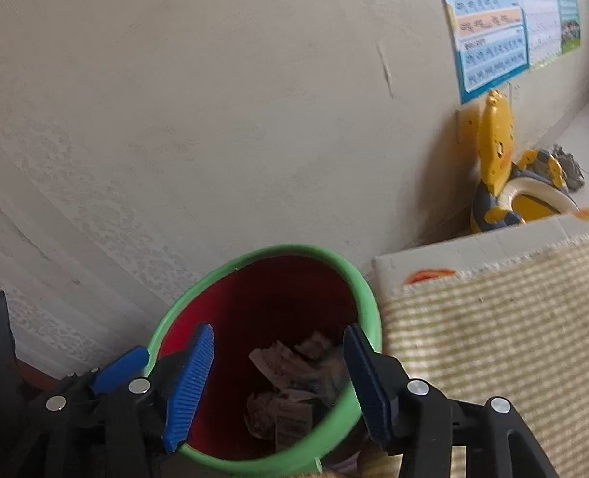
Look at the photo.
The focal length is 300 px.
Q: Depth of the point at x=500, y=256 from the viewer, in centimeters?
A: About 24.5 cm from the camera.
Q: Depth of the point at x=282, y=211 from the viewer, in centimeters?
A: About 47.8 cm from the camera.
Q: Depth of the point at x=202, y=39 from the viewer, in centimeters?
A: About 27.8 cm from the camera.
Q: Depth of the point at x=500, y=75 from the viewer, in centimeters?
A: About 51.3 cm from the camera.
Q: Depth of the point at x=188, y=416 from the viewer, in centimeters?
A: About 7.3 cm from the camera.
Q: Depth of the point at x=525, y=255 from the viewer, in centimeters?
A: About 23.2 cm from the camera.
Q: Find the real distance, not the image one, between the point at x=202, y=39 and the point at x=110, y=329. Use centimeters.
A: About 49.5 cm, straight-line.
